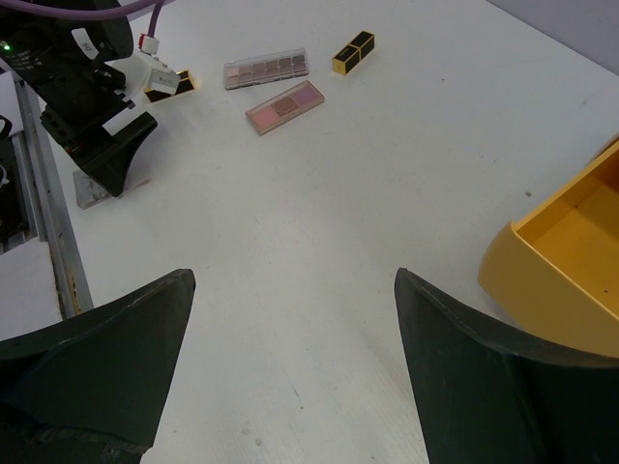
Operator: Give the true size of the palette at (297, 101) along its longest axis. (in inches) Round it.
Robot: 4
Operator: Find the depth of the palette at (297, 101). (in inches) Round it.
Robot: 21
